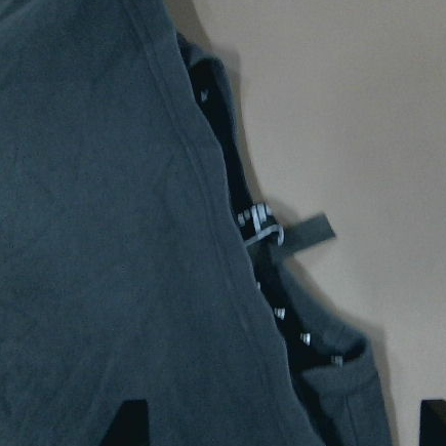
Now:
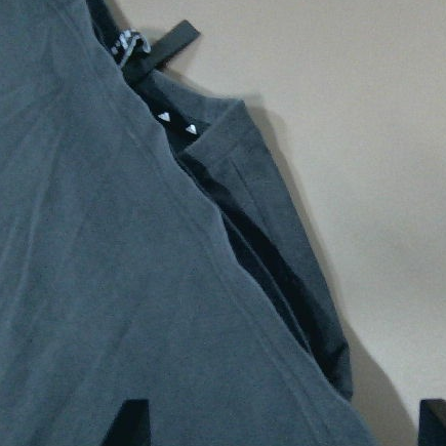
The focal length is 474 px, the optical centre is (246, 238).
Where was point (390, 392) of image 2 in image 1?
out of view
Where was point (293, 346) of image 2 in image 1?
out of view
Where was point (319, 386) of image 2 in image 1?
out of view
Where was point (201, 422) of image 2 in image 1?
out of view
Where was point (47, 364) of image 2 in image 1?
out of view
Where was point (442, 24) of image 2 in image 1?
out of view
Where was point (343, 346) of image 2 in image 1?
out of view
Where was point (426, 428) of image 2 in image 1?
on the gripper
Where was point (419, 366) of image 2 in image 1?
out of view
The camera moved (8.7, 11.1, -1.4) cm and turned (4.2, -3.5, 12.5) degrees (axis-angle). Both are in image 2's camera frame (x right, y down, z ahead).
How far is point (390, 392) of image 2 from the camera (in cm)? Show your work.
Match in image 1: out of view, so can't triangulate
Depth by eye ≈ 20.2 cm
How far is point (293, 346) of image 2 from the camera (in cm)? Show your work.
Match in image 1: out of view, so can't triangulate
Depth by eye ≈ 20.3 cm
